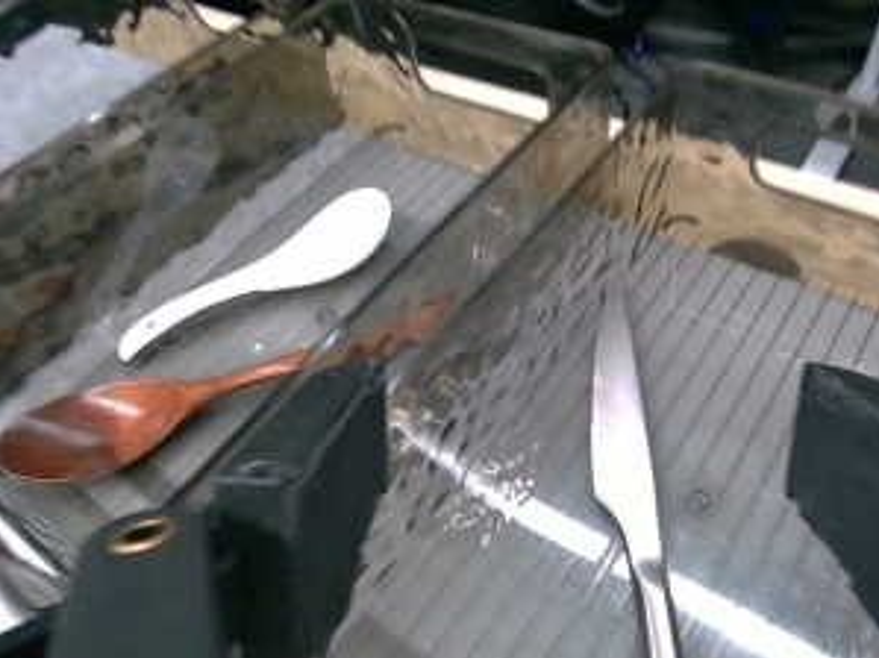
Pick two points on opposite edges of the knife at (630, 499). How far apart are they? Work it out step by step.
True size: about 1.9 cm
Edge pixels: (600, 504), (656, 496)
Apparent size = sqrt((656 - 600)^2 + (504 - 496)^2) = 57 px
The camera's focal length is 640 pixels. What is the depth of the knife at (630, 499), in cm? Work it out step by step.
Depth = focal length * true size / apparent size = 640 * 1.9 / 57 = 21.3 cm
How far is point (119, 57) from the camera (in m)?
0.401
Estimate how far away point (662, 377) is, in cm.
24.9
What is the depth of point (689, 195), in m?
0.283
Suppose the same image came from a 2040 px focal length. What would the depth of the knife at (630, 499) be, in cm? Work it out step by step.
Depth = focal length * true size / apparent size = 2040 * 1.9 / 57 = 68.0 cm
